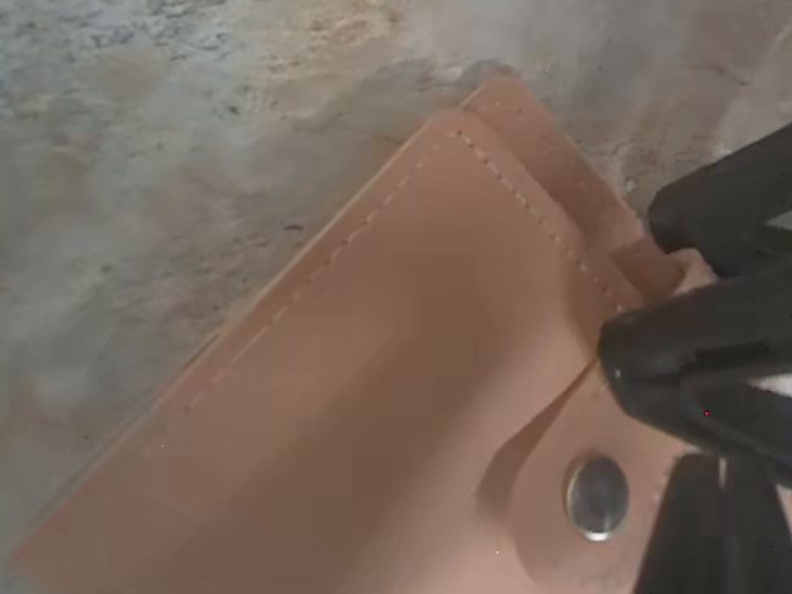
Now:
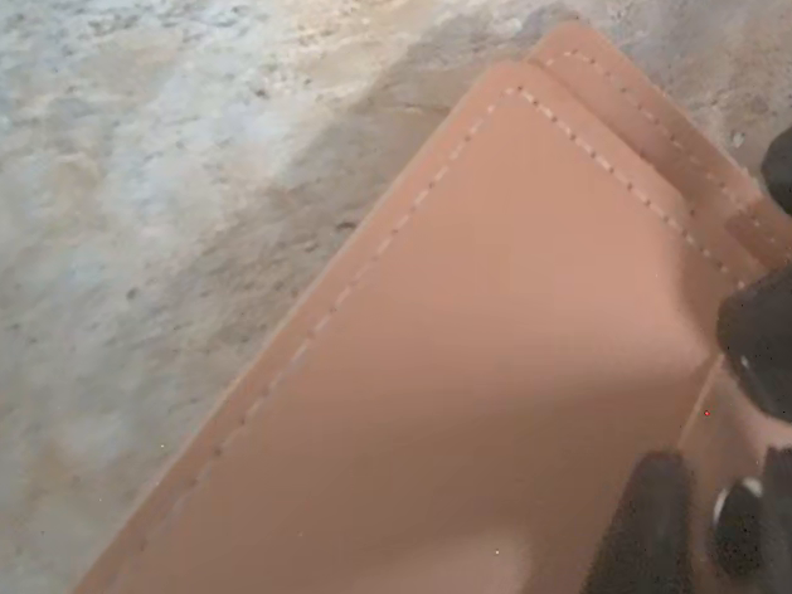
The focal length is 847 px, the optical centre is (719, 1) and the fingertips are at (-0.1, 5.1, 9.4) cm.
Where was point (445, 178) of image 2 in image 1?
[392, 201]
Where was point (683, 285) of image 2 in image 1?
[573, 303]
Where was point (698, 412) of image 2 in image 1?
[572, 406]
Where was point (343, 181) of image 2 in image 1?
[294, 191]
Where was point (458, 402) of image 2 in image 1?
[371, 378]
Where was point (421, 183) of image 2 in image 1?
[372, 204]
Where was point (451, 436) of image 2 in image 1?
[363, 404]
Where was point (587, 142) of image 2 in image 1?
[509, 181]
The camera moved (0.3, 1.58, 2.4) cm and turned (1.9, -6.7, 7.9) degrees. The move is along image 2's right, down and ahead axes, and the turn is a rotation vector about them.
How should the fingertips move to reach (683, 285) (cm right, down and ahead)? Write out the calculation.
In image 1: (573, 303)
Lens distortion: small, but non-square pixels can throw off triangulation
Depth by eye ≈ 10.4 cm
Right of the camera ≈ -0.4 cm
Down from the camera ≈ 3.2 cm
Offset = (right, down, depth) - fingertips = (-0.4, 3.2, 10.4) - (-0.1, 5.1, 9.4) = (-0.3, -1.9, 1.0) cm
Between the fingers? no
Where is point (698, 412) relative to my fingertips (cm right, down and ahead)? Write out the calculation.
In image 1: (572, 406)
Lens distortion: small, but non-square pixels can throw off triangulation
Depth by eye ≈ 10.2 cm
Right of the camera ≈ -0.2 cm
Down from the camera ≈ 4.6 cm
Offset = (right, down, depth) - fingertips = (-0.2, 4.6, 10.2) - (-0.1, 5.1, 9.4) = (-0.1, -0.5, 0.8) cm
Between the fingers? maybe
